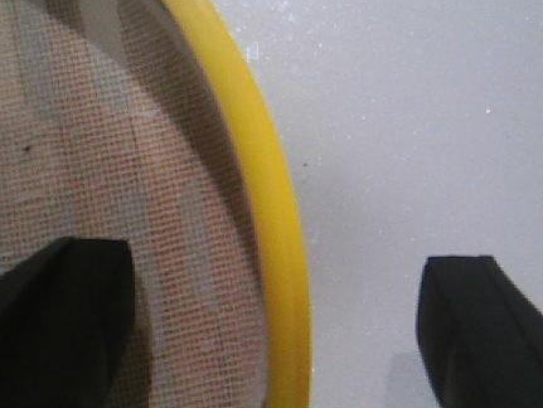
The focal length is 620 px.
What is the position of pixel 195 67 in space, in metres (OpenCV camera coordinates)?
(-0.016, -0.030, 0.133)

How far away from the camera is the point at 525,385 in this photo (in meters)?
0.080

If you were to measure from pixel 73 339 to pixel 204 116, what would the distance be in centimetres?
6.3

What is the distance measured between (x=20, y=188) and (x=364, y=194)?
0.086 metres

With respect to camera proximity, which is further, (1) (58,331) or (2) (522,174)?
(2) (522,174)

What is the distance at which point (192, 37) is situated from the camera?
0.103m

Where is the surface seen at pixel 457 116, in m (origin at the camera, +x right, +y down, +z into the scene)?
(0.052, -0.024, 0.169)

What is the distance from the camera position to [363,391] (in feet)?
0.541

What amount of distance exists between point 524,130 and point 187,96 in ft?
0.310

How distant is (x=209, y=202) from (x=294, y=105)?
0.144ft

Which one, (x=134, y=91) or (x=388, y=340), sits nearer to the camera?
(x=134, y=91)

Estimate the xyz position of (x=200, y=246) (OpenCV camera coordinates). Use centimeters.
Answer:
(-1.6, 0.9, 14.1)

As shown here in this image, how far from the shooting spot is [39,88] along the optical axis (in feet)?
0.461

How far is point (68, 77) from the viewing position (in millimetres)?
141

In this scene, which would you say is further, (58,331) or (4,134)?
(4,134)

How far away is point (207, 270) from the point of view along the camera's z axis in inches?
5.55

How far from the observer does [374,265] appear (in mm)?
167

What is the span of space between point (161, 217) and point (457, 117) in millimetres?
86

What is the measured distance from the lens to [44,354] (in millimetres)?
86

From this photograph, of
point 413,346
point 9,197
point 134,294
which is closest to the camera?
point 134,294

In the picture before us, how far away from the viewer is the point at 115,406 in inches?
5.55

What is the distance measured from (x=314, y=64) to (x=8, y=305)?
0.354 ft

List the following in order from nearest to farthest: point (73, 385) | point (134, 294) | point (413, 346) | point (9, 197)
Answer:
point (73, 385) < point (134, 294) < point (9, 197) < point (413, 346)
